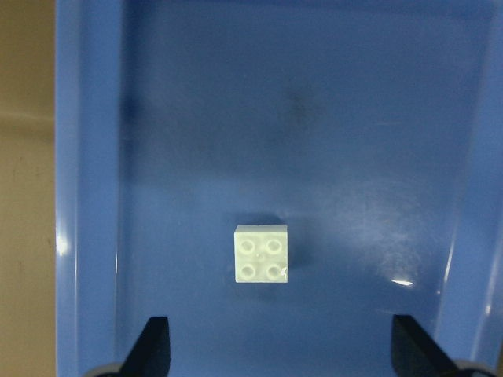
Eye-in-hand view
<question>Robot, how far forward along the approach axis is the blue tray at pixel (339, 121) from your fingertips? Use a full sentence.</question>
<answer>The forward distance from the fingertips along the gripper's axis to the blue tray at pixel (339, 121) is 4.2 inches.</answer>
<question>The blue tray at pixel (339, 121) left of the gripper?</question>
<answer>Nope.</answer>
